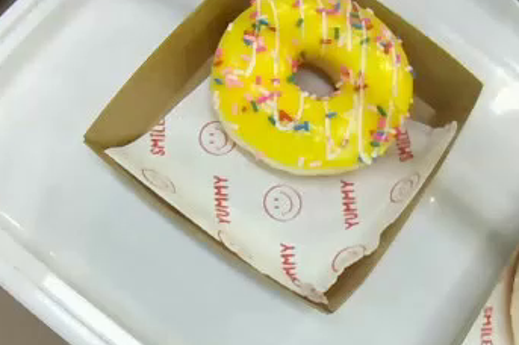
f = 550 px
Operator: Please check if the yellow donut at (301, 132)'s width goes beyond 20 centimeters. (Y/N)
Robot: N
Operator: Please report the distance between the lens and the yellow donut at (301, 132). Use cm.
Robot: 23.1
